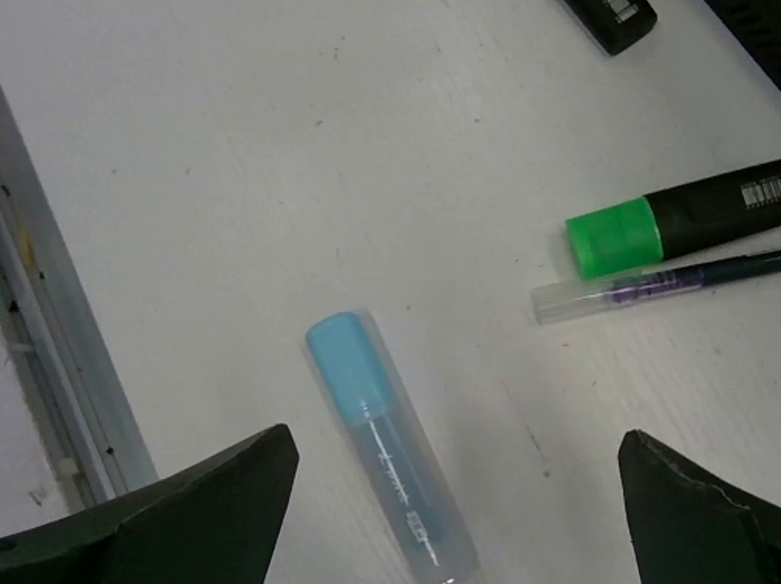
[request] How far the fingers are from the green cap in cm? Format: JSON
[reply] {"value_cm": 12.7}
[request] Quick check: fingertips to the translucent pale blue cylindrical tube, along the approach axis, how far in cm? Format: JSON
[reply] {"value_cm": 5.3}
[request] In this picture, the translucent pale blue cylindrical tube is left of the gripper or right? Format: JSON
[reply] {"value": "left"}
